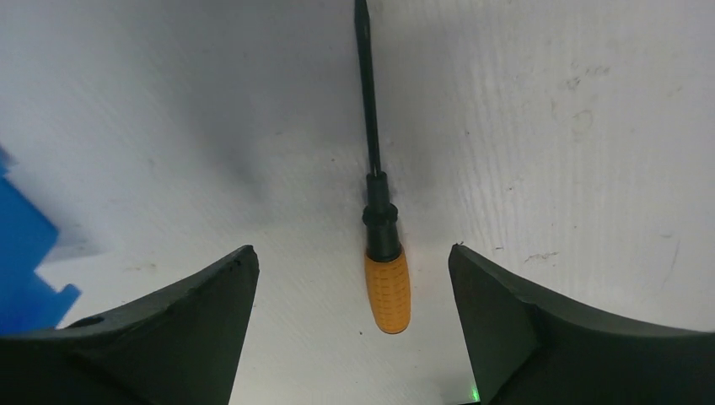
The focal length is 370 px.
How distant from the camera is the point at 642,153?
153 mm

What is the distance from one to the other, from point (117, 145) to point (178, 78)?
1.75 inches

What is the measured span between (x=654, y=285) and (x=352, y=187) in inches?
7.37

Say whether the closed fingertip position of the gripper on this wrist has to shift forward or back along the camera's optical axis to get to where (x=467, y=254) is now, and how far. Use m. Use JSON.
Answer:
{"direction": "back", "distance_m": 0.022}

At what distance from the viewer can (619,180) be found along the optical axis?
16.1 cm

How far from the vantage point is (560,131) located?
14.7 centimetres

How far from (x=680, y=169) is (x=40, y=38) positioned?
259mm

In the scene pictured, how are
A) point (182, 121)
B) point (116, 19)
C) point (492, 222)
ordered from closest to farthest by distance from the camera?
point (116, 19) < point (182, 121) < point (492, 222)

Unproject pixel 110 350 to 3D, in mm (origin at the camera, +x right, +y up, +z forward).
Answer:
(-41, -24, 60)

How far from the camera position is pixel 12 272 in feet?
0.493

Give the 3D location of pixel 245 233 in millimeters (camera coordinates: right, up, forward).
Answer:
(-57, -14, 185)

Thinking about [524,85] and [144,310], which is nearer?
[144,310]

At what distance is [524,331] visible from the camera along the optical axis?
0.083 m

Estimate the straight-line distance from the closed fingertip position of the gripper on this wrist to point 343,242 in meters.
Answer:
0.040

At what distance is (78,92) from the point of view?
5.51 inches

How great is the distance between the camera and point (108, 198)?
0.561 ft

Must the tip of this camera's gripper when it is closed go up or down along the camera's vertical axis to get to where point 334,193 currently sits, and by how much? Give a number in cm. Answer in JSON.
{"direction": "up", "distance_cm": 2.3}

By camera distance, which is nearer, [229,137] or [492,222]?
[229,137]

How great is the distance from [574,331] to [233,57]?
0.433 feet

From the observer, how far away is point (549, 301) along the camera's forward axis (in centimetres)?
8.5

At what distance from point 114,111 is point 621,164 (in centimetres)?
21.3

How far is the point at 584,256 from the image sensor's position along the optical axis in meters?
0.193

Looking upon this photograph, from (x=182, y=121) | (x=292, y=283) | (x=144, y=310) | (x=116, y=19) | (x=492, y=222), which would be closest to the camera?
(x=144, y=310)

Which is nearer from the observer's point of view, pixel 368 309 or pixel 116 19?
pixel 116 19

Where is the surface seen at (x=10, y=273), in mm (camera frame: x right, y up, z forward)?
(-144, -28, 149)

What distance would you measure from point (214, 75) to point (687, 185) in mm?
208

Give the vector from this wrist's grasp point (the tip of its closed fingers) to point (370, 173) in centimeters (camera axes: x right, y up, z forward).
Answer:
(0.7, 3.2, 0.8)
